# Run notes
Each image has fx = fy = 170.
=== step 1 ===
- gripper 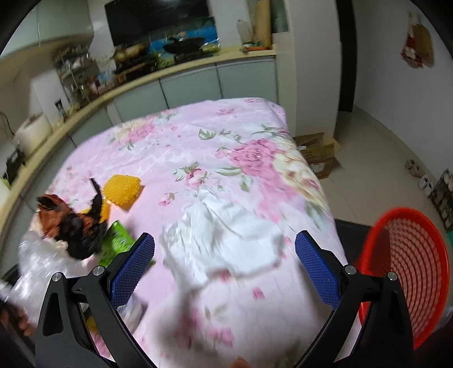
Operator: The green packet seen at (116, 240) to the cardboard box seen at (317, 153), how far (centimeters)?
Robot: They're about 104.2 cm apart.
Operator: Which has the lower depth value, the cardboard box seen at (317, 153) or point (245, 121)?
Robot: Point (245, 121) is closer.
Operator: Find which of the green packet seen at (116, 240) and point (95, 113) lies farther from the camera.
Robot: Point (95, 113), by depth.
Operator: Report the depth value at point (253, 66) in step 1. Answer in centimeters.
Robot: Estimated at 89.3 cm.
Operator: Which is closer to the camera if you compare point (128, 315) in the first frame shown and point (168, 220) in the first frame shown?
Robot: Going with point (128, 315) in the first frame shown.
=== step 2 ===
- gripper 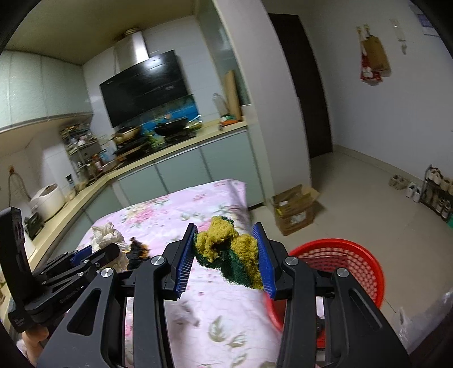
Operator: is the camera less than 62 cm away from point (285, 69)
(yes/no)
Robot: no
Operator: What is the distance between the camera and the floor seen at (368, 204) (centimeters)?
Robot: Approximately 107.6 cm.
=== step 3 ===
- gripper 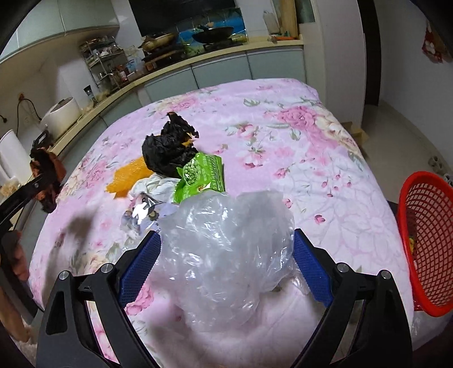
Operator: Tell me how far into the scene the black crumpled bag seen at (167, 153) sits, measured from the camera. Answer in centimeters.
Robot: Roughly 18.8 cm from the viewpoint.
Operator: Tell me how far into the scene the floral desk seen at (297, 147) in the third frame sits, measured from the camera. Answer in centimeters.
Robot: Approximately 19.1 cm.
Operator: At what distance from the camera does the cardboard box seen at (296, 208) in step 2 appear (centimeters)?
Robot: 109.7 cm from the camera.
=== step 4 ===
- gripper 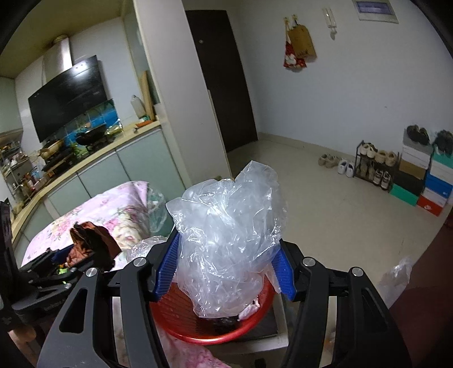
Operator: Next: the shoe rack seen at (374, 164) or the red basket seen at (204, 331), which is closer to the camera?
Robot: The red basket is in front.
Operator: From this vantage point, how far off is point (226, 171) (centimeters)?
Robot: Estimated at 133.0 cm.
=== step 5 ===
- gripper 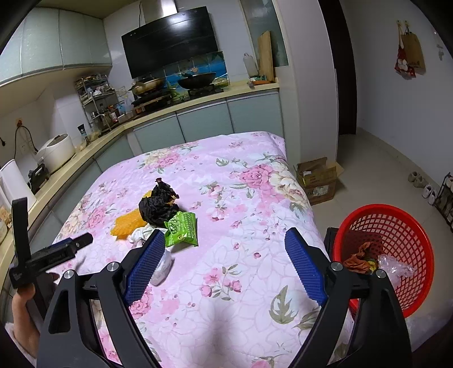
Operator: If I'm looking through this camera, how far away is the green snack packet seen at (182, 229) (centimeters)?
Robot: The depth is 24.4 cm.
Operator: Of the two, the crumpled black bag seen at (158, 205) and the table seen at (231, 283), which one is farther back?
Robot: It's the crumpled black bag.
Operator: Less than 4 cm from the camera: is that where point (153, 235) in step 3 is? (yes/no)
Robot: no
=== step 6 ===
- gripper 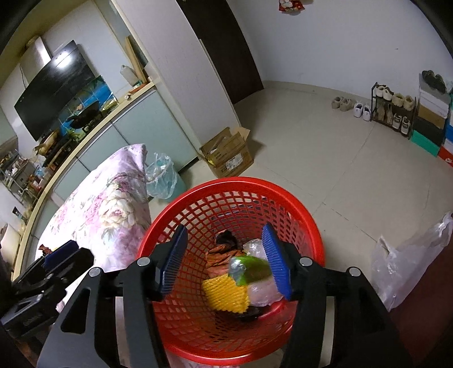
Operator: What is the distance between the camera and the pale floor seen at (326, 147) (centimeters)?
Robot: 103.1 cm.
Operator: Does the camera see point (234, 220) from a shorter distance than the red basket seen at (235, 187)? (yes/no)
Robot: no
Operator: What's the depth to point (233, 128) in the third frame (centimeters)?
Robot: About 25.7 cm from the camera.
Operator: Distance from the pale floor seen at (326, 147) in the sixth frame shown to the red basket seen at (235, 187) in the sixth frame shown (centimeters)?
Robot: That's roughly 109.8 cm.
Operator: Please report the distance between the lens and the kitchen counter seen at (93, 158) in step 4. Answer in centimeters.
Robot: Maybe 98.4 cm.
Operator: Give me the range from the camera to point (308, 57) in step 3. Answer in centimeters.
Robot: Depth: 77.0 cm.
